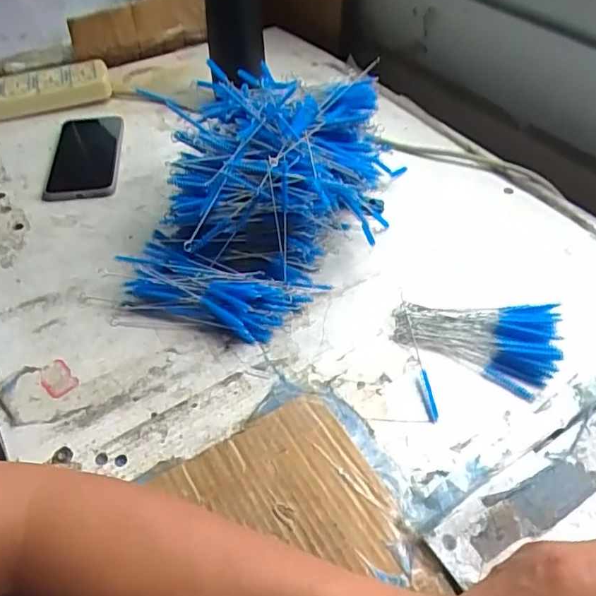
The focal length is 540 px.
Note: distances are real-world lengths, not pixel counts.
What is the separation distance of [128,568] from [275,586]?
0.078 metres

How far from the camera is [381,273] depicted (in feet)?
1.738

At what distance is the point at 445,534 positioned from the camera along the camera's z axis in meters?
0.347

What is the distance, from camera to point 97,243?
0.560 meters

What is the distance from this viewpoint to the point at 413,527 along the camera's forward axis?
0.355 metres

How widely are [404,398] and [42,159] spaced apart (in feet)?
1.757

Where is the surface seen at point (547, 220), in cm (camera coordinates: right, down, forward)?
(27.6, -8.5, 59.5)

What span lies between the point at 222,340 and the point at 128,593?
22.4cm

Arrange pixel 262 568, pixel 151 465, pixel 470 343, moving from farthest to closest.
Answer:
pixel 470 343 > pixel 151 465 > pixel 262 568

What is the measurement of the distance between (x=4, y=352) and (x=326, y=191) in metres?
0.312

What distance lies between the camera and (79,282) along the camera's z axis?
0.520 meters

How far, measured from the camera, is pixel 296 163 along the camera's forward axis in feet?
1.517

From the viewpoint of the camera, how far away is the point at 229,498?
373 millimetres

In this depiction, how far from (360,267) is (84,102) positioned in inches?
19.07

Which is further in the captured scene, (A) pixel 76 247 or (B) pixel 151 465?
(A) pixel 76 247

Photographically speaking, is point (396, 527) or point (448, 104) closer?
point (396, 527)

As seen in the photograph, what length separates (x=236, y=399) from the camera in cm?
43.0

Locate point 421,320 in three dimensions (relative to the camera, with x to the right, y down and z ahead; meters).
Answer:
(0.110, 0.020, 0.477)

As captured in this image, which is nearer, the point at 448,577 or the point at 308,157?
the point at 448,577

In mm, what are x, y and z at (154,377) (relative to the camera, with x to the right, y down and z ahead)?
(-118, 65, 444)

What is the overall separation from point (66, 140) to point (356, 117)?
37.6 cm

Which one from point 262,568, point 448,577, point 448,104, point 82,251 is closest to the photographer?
point 262,568

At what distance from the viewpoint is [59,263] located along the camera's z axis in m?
0.541
